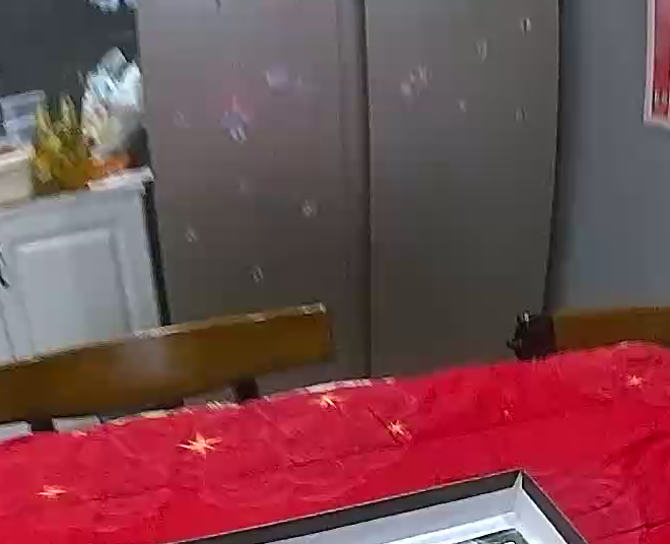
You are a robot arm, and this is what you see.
How far is the shared tray at column 305, row 541 to the point at column 92, row 218?

139cm

What's the distance to the shared tray at column 305, row 541 from the camera position?

37cm

At what distance from the camera does the point at column 366, row 316 appear?

139cm

